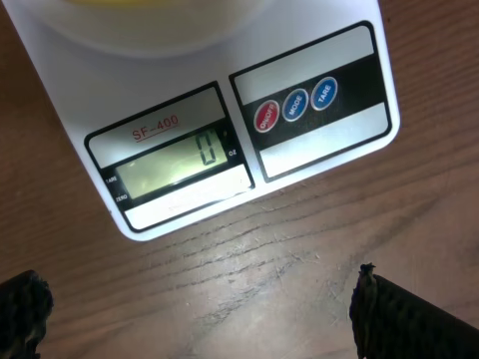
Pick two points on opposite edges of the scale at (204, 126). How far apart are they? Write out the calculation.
Real span ≈ 16.2 cm
Opposite edges: (61, 120), (399, 120)
Span in pixels = 399 - 61 = 338 px
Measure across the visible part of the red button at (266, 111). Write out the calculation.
Real span ≈ 1.4 cm
Opposite edges: (266, 101), (266, 131)
Span in pixels = 131 - 101 = 30 px
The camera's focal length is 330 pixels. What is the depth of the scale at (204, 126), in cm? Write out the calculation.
Distance from the camera = focal length * real span / span in pixels = 330 * 16.2 / 338 = 15.8 cm
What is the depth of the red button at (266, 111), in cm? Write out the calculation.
Distance from the camera = focal length * real span / span in pixels = 330 * 1.4 / 30 = 15.4 cm
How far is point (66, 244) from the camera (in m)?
0.185
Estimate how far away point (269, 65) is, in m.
0.146
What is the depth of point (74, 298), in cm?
19.3
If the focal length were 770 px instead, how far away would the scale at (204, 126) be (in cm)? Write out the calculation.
Distance from the camera = focal length * real span / span in pixels = 770 * 16.2 / 338 = 36.9 cm
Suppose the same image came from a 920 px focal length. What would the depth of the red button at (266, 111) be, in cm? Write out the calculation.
Distance from the camera = focal length * real span / span in pixels = 920 * 1.4 / 30 = 42.9 cm
